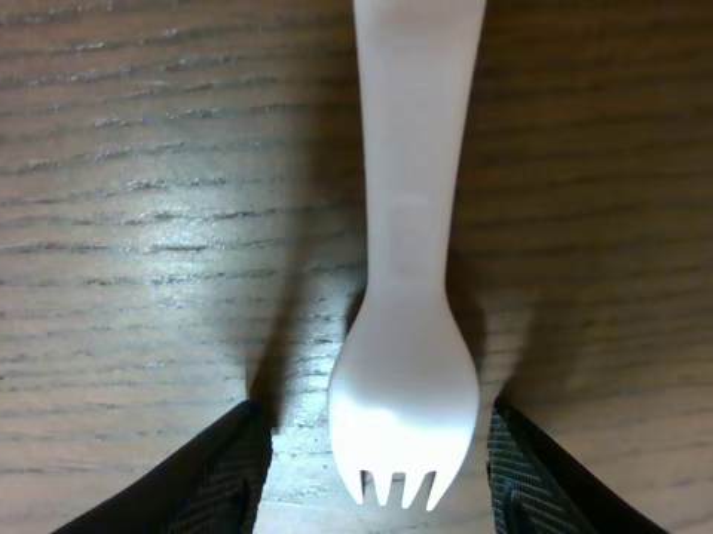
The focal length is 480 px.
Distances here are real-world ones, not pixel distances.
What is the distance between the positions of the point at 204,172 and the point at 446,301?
0.142 ft

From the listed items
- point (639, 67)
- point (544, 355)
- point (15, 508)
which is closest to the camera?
point (639, 67)

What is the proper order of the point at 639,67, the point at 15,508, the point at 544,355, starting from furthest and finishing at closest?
the point at 15,508
the point at 544,355
the point at 639,67

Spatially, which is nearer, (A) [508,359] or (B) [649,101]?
(B) [649,101]

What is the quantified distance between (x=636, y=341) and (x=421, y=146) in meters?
0.054

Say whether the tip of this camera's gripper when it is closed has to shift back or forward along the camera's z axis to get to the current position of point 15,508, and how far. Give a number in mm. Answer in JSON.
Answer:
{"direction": "forward", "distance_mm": 24}

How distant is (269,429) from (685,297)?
3.20 inches

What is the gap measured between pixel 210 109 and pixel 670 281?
0.078 m

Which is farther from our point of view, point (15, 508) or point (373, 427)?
point (15, 508)

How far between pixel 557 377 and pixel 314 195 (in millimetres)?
56

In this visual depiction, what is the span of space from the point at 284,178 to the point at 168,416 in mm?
58

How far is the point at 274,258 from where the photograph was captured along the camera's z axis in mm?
81

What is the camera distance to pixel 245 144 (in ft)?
0.239

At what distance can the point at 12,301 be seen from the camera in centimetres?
9.0

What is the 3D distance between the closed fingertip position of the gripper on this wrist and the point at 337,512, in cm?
2.8

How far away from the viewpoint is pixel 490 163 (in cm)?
7.1

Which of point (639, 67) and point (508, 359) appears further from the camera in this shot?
point (508, 359)

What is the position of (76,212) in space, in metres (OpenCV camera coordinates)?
(-0.046, -0.009, 0.080)

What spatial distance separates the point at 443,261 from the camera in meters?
0.075

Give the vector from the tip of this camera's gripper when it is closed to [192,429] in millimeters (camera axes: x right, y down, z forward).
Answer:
(-38, -1, 7)

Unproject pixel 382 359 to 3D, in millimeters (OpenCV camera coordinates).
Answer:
(4, 15, 79)

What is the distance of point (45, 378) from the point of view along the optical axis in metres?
0.098

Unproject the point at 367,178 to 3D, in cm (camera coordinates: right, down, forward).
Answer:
(0.2, -1.3, 7.0)

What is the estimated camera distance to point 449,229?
0.075 meters

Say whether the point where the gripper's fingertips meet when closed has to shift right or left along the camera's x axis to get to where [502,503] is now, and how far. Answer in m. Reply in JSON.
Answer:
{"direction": "right", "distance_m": 0.023}

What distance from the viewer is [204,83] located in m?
0.070

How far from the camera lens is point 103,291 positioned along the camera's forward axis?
87 millimetres
